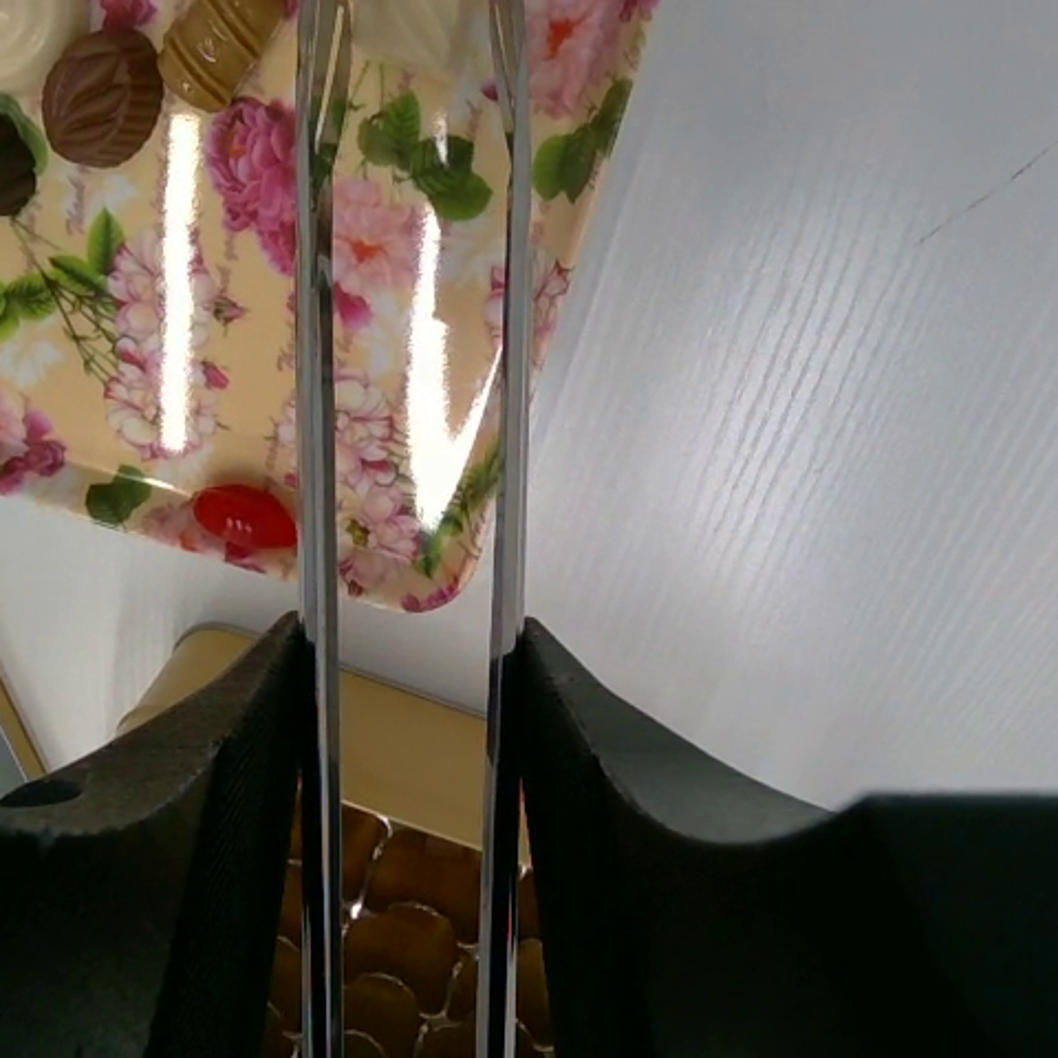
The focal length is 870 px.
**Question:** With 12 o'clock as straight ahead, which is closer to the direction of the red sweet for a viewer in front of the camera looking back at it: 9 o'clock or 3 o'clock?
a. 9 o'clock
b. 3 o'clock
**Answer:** b.

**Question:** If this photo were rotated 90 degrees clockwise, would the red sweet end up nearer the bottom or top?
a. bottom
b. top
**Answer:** b.

